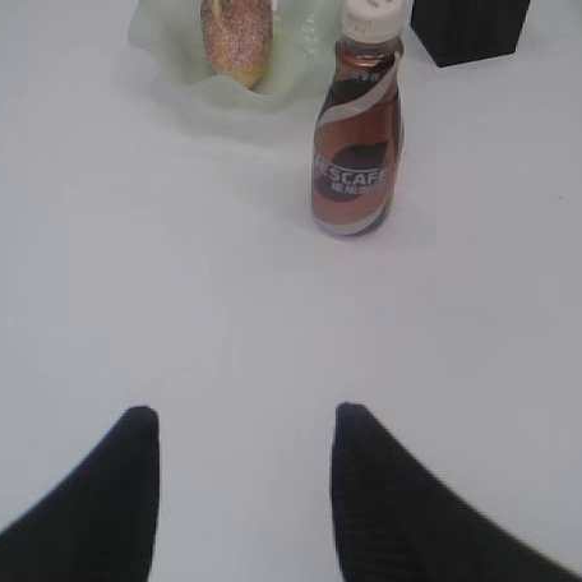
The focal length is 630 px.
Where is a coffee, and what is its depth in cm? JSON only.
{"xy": [359, 141], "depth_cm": 38.1}
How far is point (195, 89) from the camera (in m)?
0.488
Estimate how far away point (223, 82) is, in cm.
47.5
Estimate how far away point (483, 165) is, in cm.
48.6
